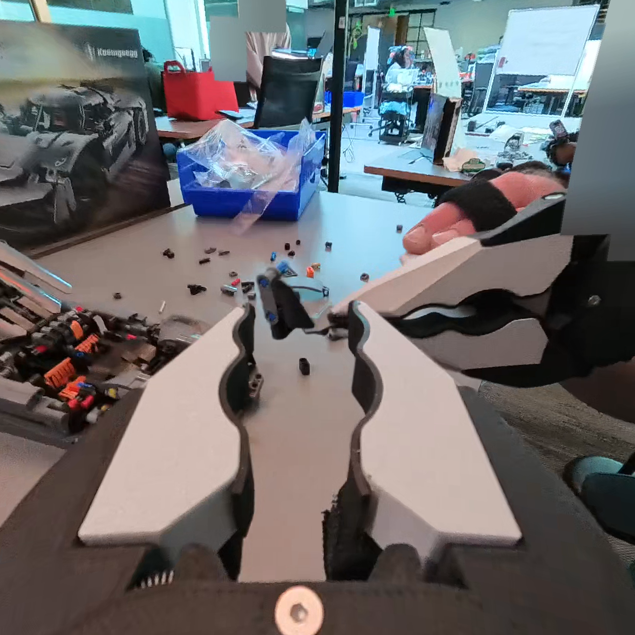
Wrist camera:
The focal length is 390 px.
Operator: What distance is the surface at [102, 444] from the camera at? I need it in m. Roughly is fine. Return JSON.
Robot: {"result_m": 0.07}
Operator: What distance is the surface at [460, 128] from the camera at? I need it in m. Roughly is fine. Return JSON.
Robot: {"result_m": 2.14}
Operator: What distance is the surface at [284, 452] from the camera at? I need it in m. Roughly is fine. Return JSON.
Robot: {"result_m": 0.26}
